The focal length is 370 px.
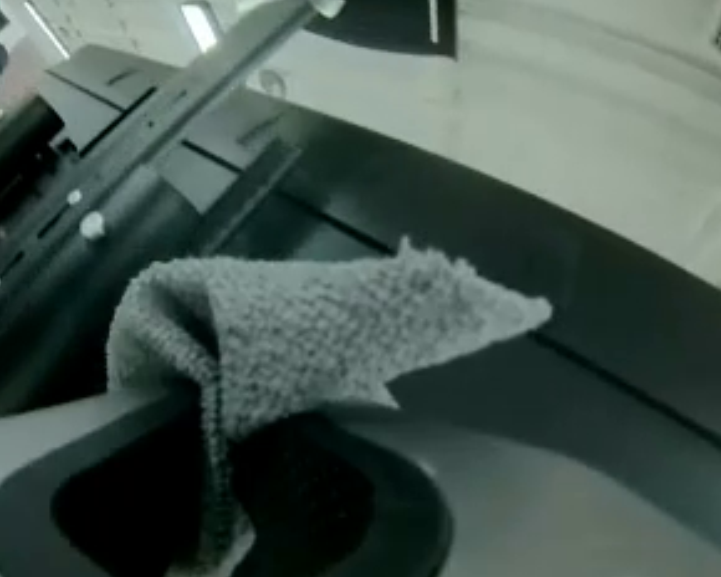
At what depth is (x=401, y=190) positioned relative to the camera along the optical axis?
1.061 ft

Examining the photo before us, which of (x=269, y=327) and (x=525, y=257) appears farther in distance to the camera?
(x=525, y=257)

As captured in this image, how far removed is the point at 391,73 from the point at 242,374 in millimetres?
1934

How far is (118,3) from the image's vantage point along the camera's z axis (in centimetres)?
217.5

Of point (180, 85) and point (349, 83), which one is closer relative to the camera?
point (180, 85)

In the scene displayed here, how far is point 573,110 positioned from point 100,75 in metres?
1.726

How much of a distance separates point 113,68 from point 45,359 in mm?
581

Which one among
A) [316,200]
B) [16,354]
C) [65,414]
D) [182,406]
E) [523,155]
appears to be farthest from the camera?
[523,155]

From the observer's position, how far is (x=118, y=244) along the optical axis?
144mm

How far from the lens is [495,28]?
130.5 cm

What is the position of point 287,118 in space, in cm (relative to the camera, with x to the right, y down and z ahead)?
(-7.3, -18.4, 37.6)

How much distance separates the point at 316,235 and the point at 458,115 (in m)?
1.794

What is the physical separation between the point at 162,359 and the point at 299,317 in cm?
3.9

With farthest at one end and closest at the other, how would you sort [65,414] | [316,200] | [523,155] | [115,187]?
[523,155], [316,200], [115,187], [65,414]

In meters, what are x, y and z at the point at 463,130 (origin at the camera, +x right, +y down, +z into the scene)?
(0.570, -0.782, 1.900)

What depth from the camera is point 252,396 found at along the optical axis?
0.293ft

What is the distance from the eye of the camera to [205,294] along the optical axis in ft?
0.306

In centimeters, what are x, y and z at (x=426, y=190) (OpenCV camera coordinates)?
(5.8, -8.1, 32.4)

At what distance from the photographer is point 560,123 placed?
1556 millimetres

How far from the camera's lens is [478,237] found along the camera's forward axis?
30.3 centimetres

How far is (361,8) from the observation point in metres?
0.357

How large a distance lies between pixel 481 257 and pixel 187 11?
1946 mm
